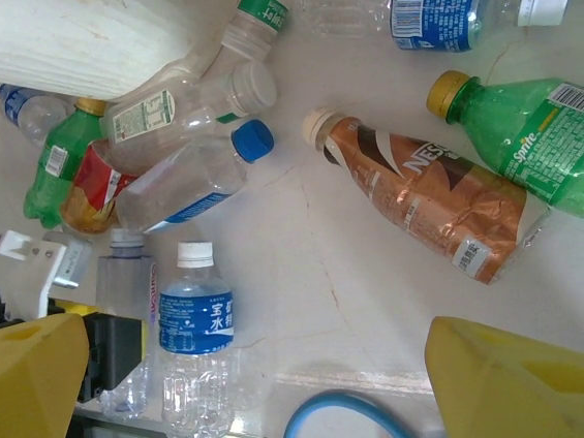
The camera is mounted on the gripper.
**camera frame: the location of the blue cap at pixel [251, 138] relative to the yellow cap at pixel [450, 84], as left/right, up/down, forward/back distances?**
12.3 cm left / 2.6 cm down / 6.9 cm forward

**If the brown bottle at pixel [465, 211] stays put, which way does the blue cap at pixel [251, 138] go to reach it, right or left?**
Right

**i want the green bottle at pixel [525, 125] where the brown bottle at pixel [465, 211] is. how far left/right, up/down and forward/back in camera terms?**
2.7 cm left / 4.5 cm down / 0.9 cm forward

